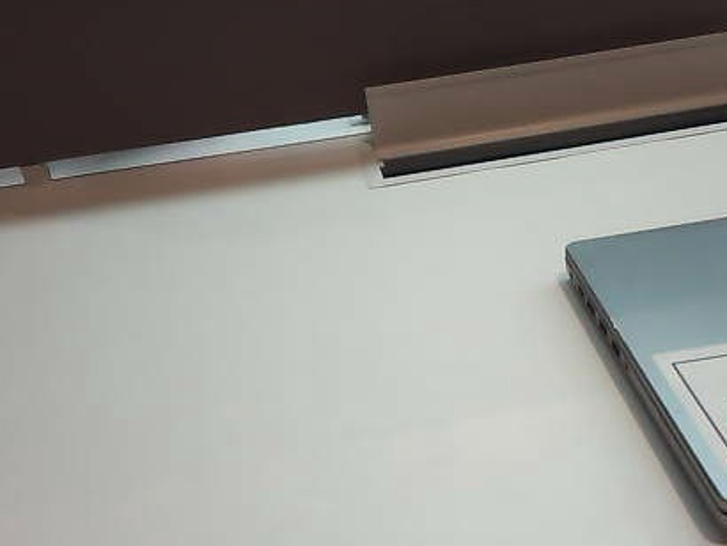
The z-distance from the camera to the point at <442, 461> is 35.0 cm.
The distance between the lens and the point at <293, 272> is 54.6 cm.
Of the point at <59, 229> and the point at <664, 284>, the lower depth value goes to the point at <664, 284>.
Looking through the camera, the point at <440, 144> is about 74.2 cm away.
